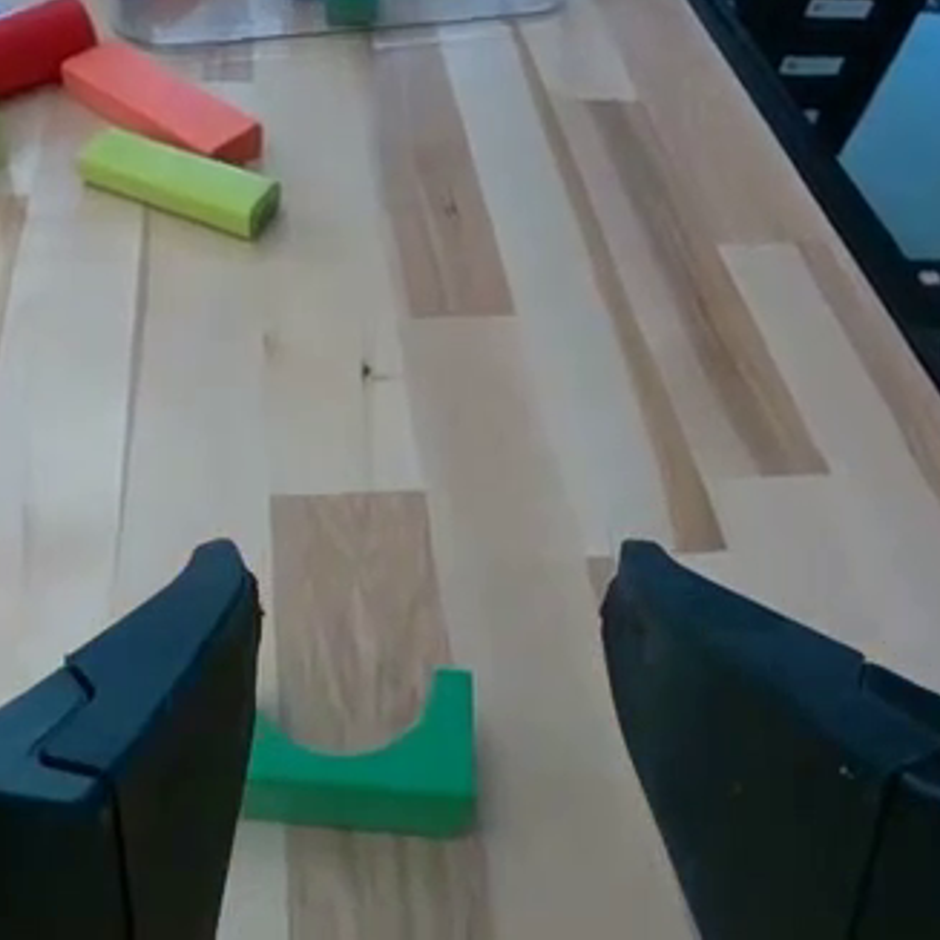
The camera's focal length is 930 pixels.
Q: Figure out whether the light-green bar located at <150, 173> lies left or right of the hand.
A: For the light-green bar located at <150, 173>, it's left.
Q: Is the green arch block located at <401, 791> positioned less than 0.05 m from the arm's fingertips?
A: No
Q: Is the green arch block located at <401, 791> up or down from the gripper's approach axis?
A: Go down.
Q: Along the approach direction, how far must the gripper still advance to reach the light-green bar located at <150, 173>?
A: 10.4 in ahead.
